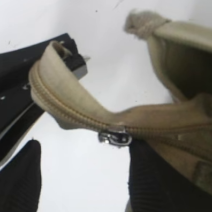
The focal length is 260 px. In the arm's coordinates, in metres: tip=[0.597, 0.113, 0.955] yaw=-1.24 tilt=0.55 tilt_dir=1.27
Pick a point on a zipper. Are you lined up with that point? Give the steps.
Zipper: at (76, 111)
Where the gripper would land: (155, 111)
Gap right in the picture: about 0.003 m
Gap up in the picture: about 0.024 m
Picture right, in the arm's axes = (cos(yaw), sin(yaw)) = (cos(-1.24), sin(-1.24)) = (0.325, -0.946)
Picture up, in the arm's axes = (-sin(yaw), cos(yaw)) = (0.946, 0.325)
Move = gap right * picture right + gap up * picture up = 0.003 * (0.325, -0.946) + 0.024 * (0.946, 0.325) = (0.024, 0.005) m
Goal = tip + move = (0.597, 0.113) + (0.024, 0.005) = (0.621, 0.118) m
Distance to move = sqrt(0.024^2 + 0.005^2) = 0.025 m
Lined up (within 0.02 m)? 0.025 >= 0.02, so no
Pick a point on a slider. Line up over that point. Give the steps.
Slider: at (115, 137)
Where the gripper would land: (155, 111)
Gap right in the picture: about 0.017 m, ignoring height (the point only appears left of the landing spot because of the viewpoint)
Gap up in the picture: about 0.013 m, ignoring height (the point only appears below the landing spot because of the viewpoint)
Picture right, in the arm's axes = (cos(yaw), sin(yaw)) = (cos(-1.24), sin(-1.24)) = (0.325, -0.946)
Picture up, in the arm's axes = (-sin(yaw), cos(yaw)) = (0.946, 0.325)
Move = gap right * picture right + gap up * picture up = 0.017 * (0.325, -0.946) + 0.013 * (0.946, 0.325) = (0.018, -0.012) m
Goal = tip + move = (0.597, 0.113) + (0.018, -0.012) = (0.615, 0.101) m
Distance to move = sqrt(0.018^2 + (-0.012)^2) = 0.022 m
Lined up before moving (within 0.02 m)? 0.022 >= 0.02, so no
